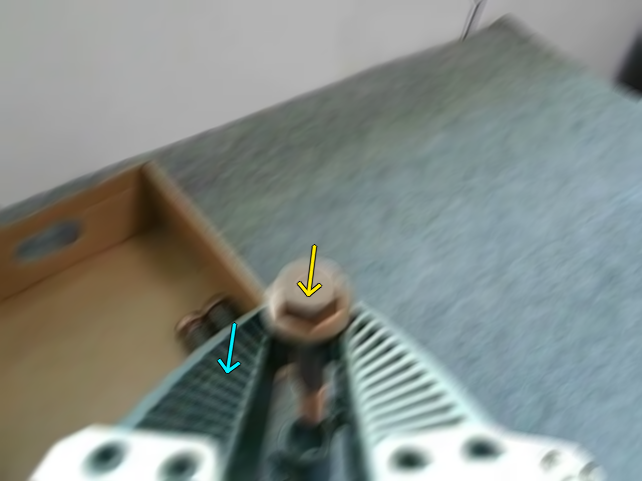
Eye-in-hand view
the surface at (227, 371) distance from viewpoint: 4 inches
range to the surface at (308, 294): 4 inches
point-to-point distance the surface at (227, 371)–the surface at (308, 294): 1 inch
